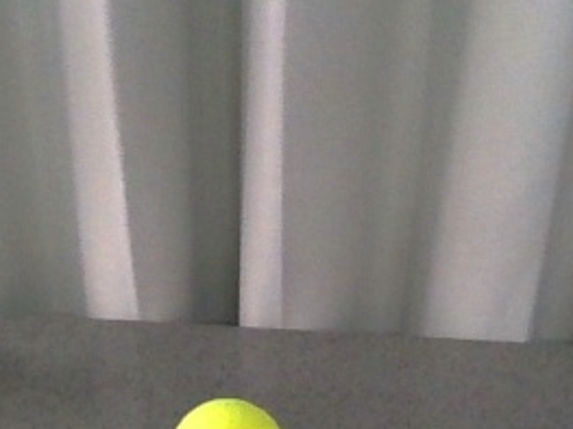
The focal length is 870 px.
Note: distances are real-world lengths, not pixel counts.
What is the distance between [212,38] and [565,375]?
36.0cm

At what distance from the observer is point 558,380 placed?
25.26 inches

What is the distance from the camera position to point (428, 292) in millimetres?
709

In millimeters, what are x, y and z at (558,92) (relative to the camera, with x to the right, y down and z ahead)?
(185, -81, 614)

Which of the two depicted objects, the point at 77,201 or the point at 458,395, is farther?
the point at 77,201

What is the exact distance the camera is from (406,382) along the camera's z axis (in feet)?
2.064

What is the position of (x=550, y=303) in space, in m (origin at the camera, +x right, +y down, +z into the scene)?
(0.217, 0.075, 0.717)

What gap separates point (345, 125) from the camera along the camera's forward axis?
640mm

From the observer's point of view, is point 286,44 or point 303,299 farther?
point 303,299

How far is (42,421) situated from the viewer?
56.5 centimetres

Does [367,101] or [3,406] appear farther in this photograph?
[367,101]

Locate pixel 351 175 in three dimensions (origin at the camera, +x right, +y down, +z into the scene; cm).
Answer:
(4.8, -2.7, 66.0)

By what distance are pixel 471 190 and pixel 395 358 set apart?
0.452 ft

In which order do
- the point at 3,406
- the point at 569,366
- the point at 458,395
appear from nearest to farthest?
the point at 3,406, the point at 458,395, the point at 569,366

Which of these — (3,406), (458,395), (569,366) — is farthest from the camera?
(569,366)

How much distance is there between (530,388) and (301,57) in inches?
11.33

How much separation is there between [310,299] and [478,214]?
0.144 m

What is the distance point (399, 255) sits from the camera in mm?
709

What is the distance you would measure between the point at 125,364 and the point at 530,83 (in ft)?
1.142

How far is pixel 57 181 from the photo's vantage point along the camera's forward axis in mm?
689

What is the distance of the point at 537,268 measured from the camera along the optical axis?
2.232ft

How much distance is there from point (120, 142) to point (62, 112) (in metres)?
0.059

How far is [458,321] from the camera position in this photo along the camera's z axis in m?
0.701
